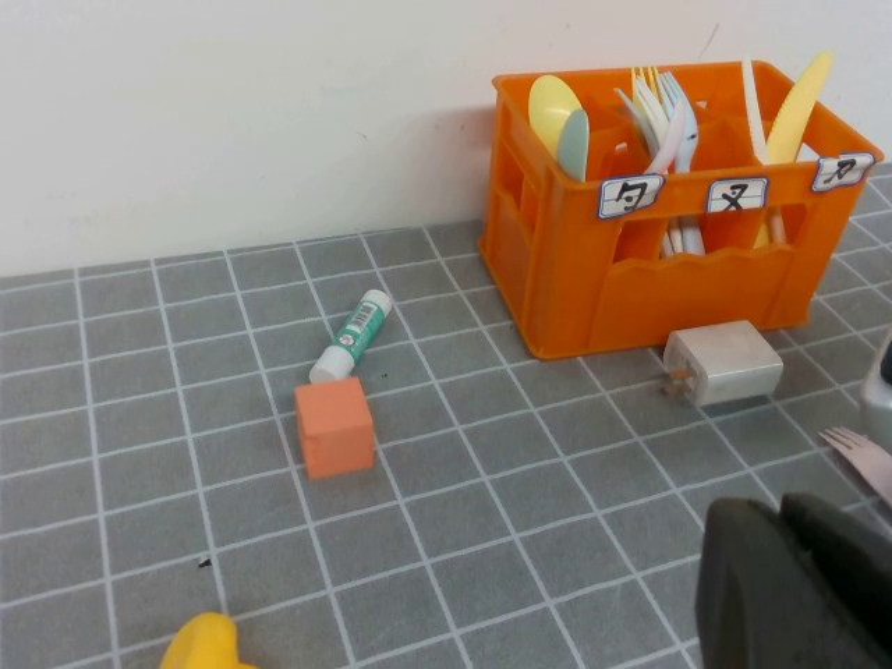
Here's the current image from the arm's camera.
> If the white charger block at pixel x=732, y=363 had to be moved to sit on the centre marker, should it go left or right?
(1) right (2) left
2
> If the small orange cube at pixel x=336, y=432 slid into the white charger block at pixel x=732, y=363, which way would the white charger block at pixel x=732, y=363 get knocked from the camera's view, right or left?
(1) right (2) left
1
